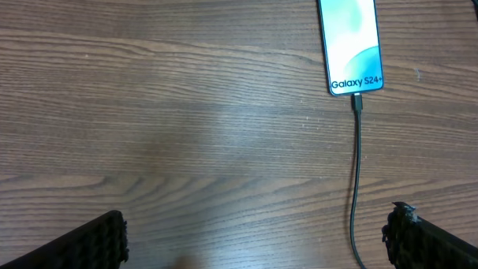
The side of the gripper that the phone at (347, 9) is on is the right.
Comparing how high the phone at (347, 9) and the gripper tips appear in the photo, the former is higher.
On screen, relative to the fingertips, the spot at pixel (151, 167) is higher.
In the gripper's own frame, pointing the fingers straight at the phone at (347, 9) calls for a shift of 0.126 meters to the right and 0.073 meters up.
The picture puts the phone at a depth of 0.325 meters.
